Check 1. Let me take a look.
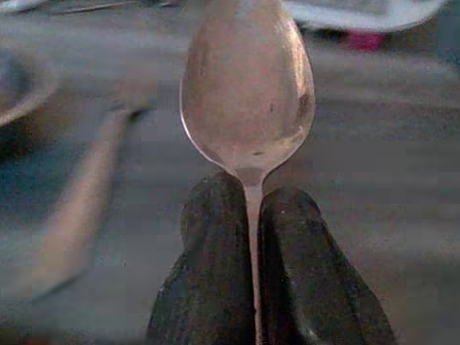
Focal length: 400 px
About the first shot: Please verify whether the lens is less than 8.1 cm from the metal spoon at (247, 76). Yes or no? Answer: No
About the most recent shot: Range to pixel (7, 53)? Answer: Roughly 21.0 cm
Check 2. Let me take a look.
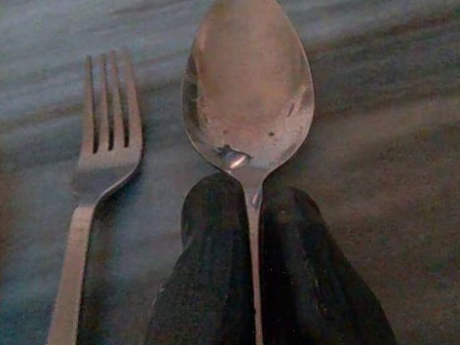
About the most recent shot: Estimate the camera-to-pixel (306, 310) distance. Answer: Roughly 6.1 cm
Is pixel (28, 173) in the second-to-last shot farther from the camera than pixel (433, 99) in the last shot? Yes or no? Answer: Yes
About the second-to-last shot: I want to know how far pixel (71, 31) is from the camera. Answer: Roughly 35.5 cm
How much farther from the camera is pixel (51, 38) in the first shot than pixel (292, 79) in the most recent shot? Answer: 21.2 cm
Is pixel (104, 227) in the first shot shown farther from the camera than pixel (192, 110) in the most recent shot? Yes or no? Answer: Yes
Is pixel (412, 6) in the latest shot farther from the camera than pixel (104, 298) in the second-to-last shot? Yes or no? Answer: Yes
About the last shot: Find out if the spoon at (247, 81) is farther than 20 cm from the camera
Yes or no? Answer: No
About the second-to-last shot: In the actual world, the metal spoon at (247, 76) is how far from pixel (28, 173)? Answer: Roughly 11.3 cm
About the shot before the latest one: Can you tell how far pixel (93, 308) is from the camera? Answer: Roughly 12.6 cm
